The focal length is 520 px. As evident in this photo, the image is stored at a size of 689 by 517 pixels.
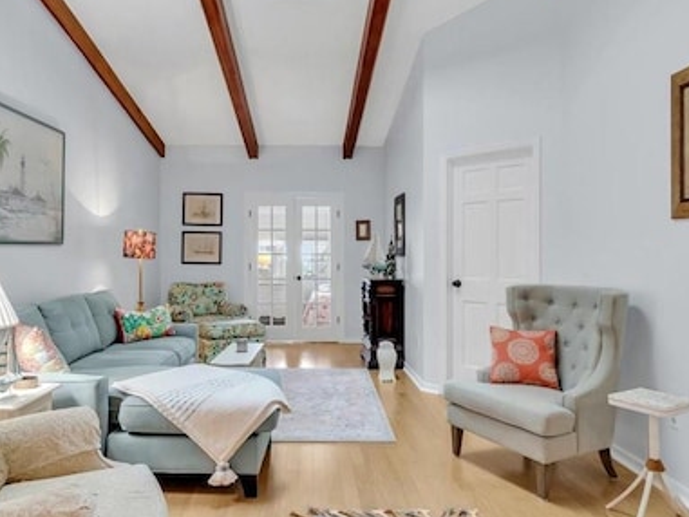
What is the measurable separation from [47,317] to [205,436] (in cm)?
163

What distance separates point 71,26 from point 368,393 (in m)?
3.85

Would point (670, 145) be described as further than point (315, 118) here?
No

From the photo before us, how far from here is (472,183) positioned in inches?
169

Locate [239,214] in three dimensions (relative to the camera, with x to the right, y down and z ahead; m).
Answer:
(-1.42, -0.60, 6.79)

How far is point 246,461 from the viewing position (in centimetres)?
251

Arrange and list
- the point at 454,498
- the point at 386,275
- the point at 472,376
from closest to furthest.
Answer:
the point at 454,498 → the point at 472,376 → the point at 386,275

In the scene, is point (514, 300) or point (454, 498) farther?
point (514, 300)

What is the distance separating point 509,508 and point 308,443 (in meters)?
1.24

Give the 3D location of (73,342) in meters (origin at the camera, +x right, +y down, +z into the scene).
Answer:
(-1.85, 0.57, 3.38)

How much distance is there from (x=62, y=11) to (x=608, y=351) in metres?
4.33

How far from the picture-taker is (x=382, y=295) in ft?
17.8

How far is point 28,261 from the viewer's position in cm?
345

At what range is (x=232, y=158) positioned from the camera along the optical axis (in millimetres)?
6779

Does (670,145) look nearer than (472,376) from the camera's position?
Yes

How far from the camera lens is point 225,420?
8.03 feet

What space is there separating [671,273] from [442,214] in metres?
1.91

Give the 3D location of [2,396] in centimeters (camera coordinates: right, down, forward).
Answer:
(-147, 60, 211)

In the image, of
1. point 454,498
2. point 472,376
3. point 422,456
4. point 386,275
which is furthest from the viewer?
point 386,275

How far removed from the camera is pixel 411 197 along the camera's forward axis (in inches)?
203

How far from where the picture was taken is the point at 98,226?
4667 millimetres

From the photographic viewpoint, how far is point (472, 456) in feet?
10.4

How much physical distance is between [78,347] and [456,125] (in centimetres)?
335
